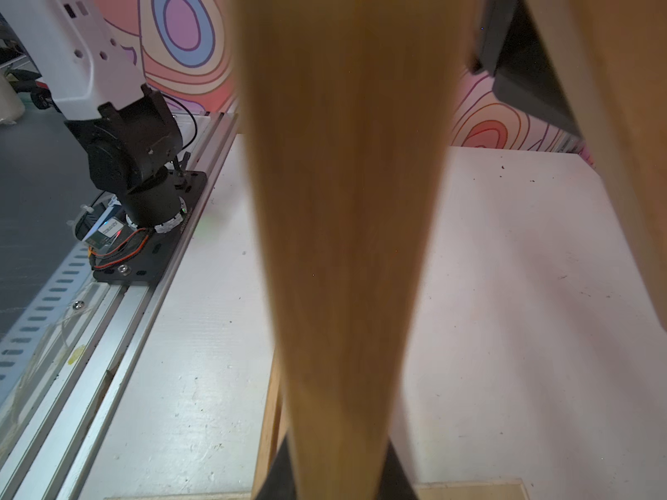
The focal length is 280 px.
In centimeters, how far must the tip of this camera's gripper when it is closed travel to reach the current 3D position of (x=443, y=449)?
20.4

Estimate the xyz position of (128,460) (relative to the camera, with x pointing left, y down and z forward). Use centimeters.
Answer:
(16.2, 15.6, 22.4)

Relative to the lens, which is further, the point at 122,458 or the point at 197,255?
the point at 197,255

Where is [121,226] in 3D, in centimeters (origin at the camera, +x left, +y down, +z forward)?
(26.7, -2.8, 35.7)

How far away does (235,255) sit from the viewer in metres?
0.361

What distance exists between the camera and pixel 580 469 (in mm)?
237

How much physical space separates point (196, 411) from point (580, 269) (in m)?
0.495

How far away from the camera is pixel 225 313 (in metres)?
0.309

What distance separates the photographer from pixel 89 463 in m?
0.222

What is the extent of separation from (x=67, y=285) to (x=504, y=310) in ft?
1.664

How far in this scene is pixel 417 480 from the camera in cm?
22.5

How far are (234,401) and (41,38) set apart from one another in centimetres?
32.6

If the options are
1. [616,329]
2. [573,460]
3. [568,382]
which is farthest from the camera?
[616,329]

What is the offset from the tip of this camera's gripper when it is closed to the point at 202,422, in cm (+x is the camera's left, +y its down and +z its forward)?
(11.5, 8.8, 14.8)

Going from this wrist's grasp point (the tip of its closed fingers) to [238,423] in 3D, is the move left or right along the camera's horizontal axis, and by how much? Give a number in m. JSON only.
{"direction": "left", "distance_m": 0.085}

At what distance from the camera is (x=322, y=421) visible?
0.062m

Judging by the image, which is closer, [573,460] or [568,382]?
[573,460]

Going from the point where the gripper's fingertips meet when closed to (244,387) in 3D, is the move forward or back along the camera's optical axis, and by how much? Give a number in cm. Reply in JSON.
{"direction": "forward", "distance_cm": 16.8}

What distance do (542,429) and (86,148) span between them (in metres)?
0.515

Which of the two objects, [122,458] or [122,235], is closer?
[122,458]

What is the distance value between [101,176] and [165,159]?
2.59 inches

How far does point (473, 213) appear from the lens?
17.45 inches

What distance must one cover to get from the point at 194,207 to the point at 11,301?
210mm

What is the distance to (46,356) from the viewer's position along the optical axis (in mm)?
272

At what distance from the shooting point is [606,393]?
27.8 centimetres

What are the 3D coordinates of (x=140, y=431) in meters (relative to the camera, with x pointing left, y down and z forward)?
(0.162, 0.141, 0.237)

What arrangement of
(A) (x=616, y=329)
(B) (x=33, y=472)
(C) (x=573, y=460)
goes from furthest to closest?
(A) (x=616, y=329) > (C) (x=573, y=460) > (B) (x=33, y=472)
